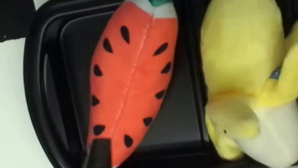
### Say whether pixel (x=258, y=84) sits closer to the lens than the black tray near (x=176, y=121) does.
yes

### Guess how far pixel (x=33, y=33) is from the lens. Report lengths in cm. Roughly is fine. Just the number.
31

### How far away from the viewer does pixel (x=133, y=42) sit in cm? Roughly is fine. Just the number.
26

